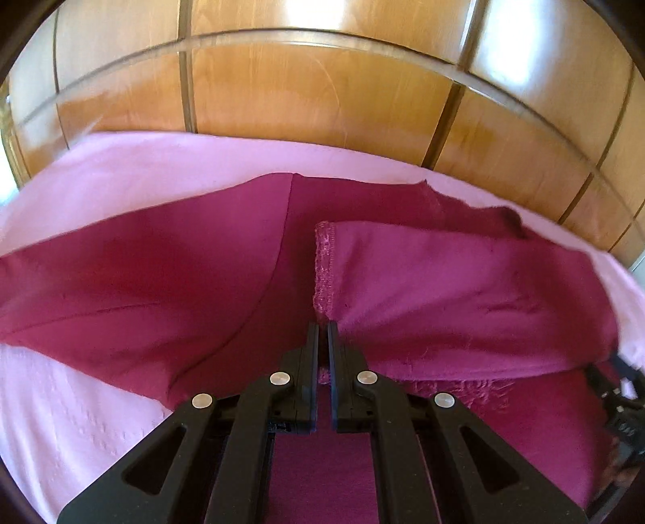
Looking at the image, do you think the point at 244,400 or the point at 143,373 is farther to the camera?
the point at 143,373

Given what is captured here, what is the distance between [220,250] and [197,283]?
0.030m

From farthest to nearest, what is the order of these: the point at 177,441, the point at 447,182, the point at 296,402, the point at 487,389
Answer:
the point at 447,182 > the point at 487,389 > the point at 296,402 > the point at 177,441

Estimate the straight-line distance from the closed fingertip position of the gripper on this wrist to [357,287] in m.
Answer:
0.031

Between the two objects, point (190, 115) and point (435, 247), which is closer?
point (435, 247)

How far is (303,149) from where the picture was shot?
29.6 centimetres

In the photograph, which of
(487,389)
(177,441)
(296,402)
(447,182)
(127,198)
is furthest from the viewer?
(447,182)

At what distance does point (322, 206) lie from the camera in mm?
183

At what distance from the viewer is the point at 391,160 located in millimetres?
318

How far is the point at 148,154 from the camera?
0.820 feet

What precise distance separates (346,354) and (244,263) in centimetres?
9.2

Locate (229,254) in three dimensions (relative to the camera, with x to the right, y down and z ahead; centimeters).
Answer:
(-6.1, -0.8, 15.4)

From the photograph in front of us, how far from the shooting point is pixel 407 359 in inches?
4.56

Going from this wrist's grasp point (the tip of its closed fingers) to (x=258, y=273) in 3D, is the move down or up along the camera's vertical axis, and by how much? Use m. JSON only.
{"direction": "up", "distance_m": 0.031}

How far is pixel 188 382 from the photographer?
9.9 centimetres

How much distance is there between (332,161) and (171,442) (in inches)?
11.92

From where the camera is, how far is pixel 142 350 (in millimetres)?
99

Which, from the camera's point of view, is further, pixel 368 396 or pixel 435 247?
pixel 435 247

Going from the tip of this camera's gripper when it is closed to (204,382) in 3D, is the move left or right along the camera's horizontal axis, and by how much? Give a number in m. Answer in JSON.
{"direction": "left", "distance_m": 0.057}

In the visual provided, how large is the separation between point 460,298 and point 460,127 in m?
0.291

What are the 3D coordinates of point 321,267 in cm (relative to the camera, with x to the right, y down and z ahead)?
(-0.1, 0.0, 13.5)

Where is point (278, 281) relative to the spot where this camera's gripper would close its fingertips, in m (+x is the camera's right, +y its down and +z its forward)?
(-0.027, -0.026, 0.019)

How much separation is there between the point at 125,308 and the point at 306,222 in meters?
0.133

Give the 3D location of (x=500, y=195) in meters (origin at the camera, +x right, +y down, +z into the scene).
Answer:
(0.320, -0.130, 0.349)

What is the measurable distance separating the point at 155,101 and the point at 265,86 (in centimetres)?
21.3

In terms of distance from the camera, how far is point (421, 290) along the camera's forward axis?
138 millimetres

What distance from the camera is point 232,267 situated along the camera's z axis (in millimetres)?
150
